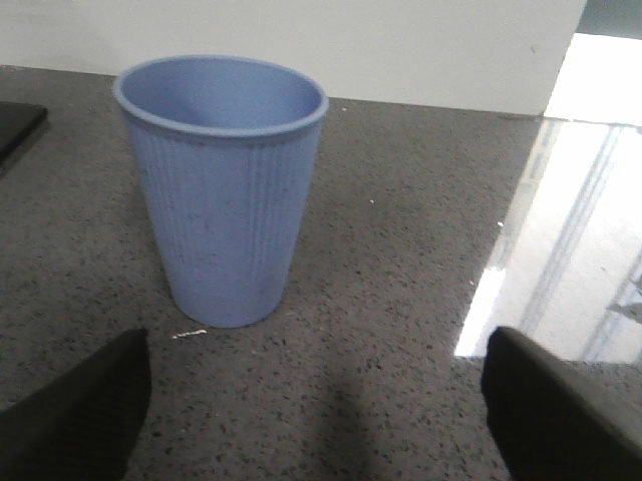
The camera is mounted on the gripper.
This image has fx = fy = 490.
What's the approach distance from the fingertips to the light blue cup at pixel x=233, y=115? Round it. 6 inches.
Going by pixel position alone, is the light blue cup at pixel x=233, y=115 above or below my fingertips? Above.
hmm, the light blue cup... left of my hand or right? Left.
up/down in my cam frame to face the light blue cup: Up.
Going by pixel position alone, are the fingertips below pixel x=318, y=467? No.
